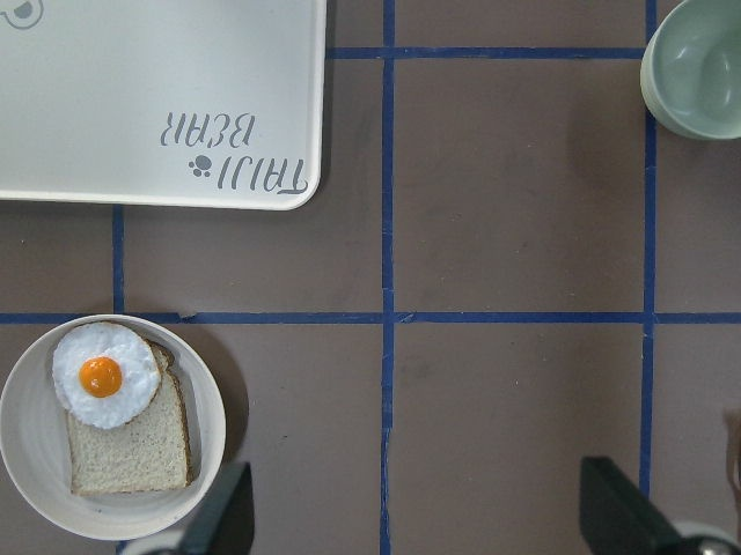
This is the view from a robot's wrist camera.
> For someone standing behind the camera and looking the same way, is the tray at pixel [178, 103] to their left or right?
Left.
> Which way should a virtual pan shift the view, left or right, so that the tray at pixel [178, 103] drifts toward the centre?
Left.
> If the gripper pushed the bread at pixel [142, 456] sideways away from itself, which way would the bread at pixel [142, 456] slide, right or left, from the camera's view?
Left.
